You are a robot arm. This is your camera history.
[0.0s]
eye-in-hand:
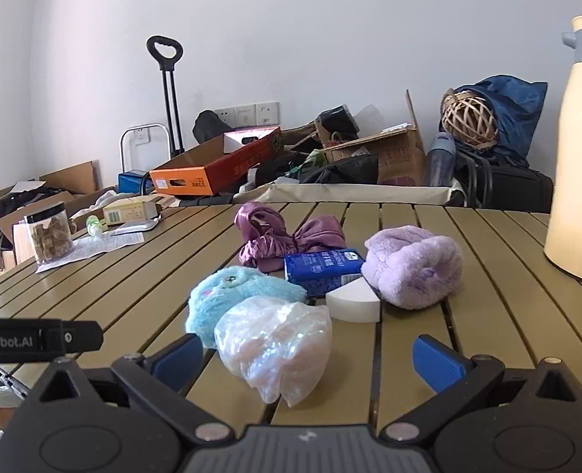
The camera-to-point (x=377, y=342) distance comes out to 22.2 centimeters.
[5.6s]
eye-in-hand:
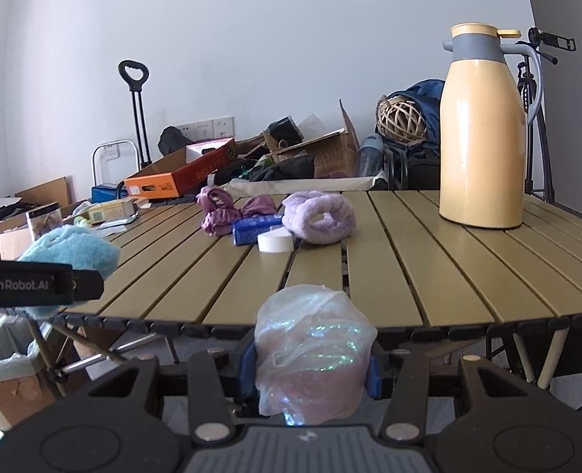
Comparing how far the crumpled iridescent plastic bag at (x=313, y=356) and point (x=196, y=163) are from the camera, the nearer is the crumpled iridescent plastic bag at (x=313, y=356).
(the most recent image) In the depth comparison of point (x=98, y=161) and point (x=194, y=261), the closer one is point (x=194, y=261).
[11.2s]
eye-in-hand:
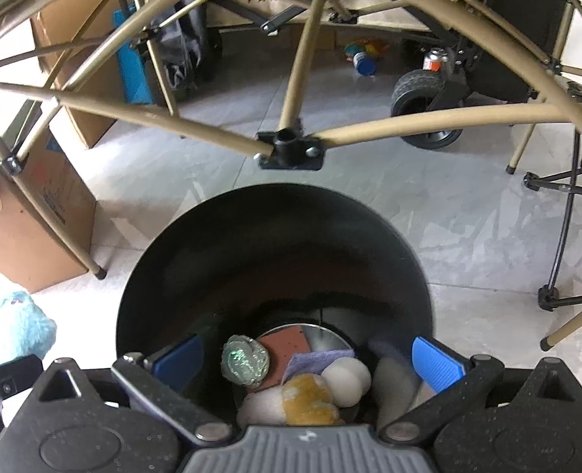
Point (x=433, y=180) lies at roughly 62.6 centimeters from the camera.
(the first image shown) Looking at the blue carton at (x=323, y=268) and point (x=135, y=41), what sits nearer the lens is the blue carton at (x=323, y=268).
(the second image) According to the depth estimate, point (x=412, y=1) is 101.3 centimeters from the camera.
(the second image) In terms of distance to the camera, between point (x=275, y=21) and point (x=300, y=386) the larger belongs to point (x=275, y=21).
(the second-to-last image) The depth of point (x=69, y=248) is 18.1 centimeters.
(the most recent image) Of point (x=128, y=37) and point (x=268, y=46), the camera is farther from point (x=268, y=46).
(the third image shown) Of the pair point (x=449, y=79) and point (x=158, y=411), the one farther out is point (x=449, y=79).
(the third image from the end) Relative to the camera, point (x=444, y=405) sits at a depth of 6.0 centimeters.
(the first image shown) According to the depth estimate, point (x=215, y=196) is 75.2 centimeters from the camera.
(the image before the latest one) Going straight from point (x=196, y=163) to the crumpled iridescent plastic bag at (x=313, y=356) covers 89.2 centimeters.
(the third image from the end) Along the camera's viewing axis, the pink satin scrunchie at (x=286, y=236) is 35.4 centimeters out.
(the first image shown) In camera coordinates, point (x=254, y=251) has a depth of 32.9 centimeters.
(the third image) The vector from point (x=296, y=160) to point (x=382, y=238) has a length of 8.7 centimeters.
